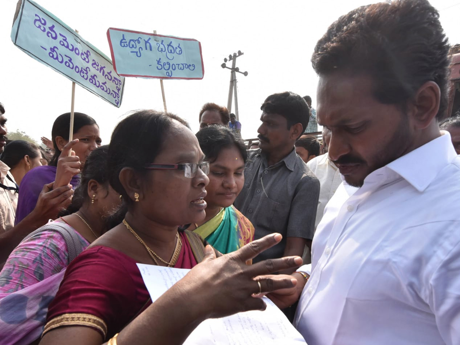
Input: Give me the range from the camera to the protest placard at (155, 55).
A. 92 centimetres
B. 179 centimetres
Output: B.
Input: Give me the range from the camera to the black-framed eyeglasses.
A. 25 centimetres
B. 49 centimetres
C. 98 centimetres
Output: C.
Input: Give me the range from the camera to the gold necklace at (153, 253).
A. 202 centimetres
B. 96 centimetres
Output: B.
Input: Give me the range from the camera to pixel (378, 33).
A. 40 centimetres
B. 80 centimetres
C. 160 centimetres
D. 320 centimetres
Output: B.
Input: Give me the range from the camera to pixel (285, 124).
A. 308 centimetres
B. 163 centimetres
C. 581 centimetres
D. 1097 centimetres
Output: B.
